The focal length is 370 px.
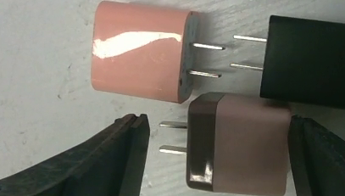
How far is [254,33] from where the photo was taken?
0.563 ft

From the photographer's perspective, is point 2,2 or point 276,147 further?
point 2,2

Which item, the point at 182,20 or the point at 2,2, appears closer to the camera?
the point at 182,20

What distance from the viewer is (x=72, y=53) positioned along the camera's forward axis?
0.673ft

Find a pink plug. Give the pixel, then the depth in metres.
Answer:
(141, 52), 0.161 metres

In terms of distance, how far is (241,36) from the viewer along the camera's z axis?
0.17 metres

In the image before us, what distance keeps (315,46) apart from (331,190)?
0.07m

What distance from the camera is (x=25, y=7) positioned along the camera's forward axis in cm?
20.9

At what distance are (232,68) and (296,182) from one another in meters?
0.07

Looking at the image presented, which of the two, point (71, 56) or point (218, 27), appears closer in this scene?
point (218, 27)

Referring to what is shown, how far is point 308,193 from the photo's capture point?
0.12 metres

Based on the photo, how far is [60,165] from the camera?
97 mm

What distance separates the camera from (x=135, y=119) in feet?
0.46

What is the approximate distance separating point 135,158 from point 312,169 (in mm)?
63

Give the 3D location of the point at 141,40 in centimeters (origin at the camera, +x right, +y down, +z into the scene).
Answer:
(-1.3, -2.5, 16.0)

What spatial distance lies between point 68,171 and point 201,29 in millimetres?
109

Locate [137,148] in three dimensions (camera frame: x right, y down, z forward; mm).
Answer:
(-12, 19, 140)

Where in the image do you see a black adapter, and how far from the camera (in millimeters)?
(326, 61), 141 millimeters

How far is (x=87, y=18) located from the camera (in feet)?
0.65
